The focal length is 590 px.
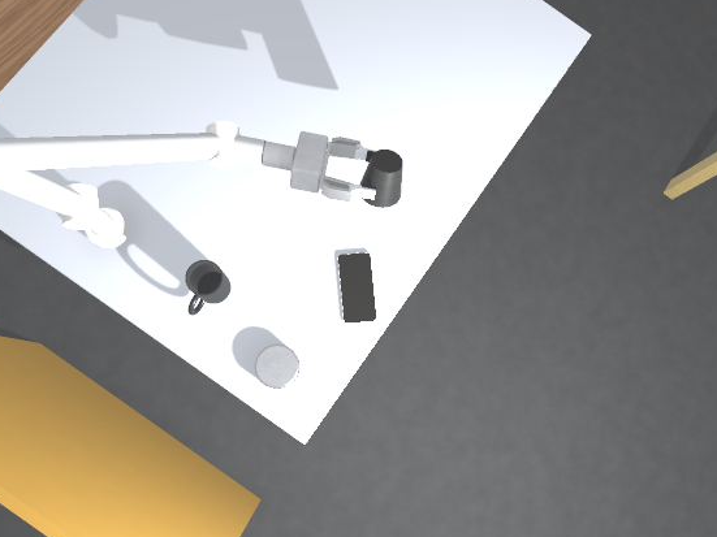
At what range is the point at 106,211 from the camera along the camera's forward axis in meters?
1.161

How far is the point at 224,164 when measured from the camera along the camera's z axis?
1080mm

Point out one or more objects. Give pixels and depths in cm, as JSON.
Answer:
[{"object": "cup", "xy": [384, 178], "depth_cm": 105.1}, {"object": "mug", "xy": [206, 282], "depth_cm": 117.5}, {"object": "phone", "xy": [357, 288], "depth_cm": 118.7}, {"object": "can", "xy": [277, 366], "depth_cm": 111.9}]

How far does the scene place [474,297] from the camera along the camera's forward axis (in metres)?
2.175

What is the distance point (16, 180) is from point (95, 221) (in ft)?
0.560

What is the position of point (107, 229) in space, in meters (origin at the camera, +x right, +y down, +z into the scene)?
(-0.470, -0.071, 1.129)

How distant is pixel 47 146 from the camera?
2.834 ft

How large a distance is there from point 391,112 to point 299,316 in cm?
47.8

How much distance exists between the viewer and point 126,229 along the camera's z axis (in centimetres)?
117.5

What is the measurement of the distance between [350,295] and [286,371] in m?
0.197

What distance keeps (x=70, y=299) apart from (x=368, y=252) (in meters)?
1.354

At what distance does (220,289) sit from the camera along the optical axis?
109.4 centimetres

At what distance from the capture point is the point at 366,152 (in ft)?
3.624

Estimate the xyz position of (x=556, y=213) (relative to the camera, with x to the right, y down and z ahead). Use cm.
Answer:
(76.3, -20.9, 226.4)

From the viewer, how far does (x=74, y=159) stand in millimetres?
891
